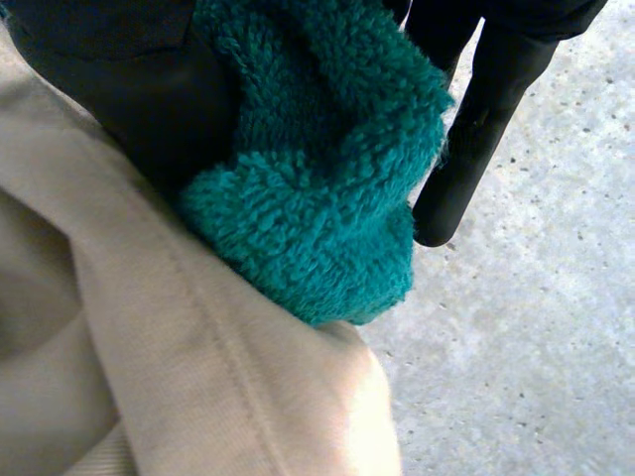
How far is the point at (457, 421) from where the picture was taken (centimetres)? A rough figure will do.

About 53 cm.

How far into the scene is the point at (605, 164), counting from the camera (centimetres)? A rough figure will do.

About 52 cm.

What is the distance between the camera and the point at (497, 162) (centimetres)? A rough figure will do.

About 52 cm.

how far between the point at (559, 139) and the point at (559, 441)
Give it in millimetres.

About 409 mm.

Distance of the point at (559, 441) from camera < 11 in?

No.

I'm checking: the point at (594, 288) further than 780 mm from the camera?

No.

